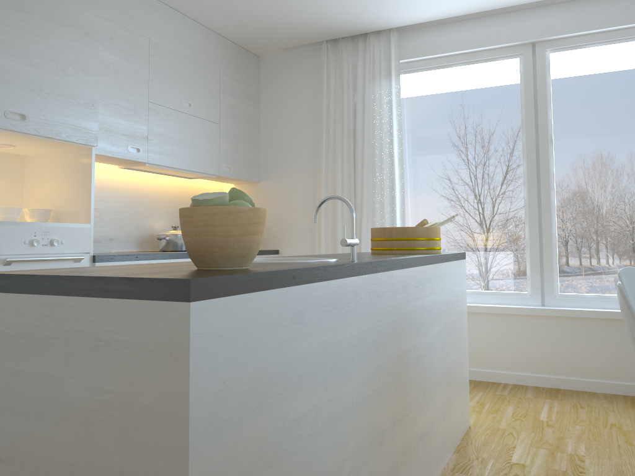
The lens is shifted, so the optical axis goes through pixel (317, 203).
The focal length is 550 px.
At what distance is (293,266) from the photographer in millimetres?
1371

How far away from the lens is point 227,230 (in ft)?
3.97

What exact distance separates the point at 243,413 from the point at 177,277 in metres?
0.31

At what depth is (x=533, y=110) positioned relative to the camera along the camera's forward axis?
400cm

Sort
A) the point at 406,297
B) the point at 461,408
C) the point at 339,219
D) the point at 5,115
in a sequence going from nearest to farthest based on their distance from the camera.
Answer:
the point at 406,297 < the point at 5,115 < the point at 461,408 < the point at 339,219

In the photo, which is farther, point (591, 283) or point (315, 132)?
point (315, 132)

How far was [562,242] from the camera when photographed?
389cm

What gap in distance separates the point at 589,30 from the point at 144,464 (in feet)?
13.0

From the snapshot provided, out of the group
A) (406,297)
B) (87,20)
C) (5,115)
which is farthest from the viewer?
(87,20)

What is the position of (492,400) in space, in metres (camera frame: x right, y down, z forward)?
(1.11, 1.25, 3.50)

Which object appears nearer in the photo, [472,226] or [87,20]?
[87,20]

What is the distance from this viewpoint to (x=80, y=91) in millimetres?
2947

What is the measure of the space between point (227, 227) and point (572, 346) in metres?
3.32

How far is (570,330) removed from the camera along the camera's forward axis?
148 inches

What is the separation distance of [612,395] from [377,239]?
204cm

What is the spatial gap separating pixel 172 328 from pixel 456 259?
2.14 meters

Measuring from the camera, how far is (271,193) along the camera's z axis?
486cm

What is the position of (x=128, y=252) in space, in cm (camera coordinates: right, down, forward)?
(-130, 34, 379)

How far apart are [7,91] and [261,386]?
2.17 meters

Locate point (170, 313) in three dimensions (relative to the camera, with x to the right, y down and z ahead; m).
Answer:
(-0.25, 0.19, 0.95)

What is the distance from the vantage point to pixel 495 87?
13.6 feet

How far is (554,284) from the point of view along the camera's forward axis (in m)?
3.88

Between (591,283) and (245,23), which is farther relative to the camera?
(245,23)
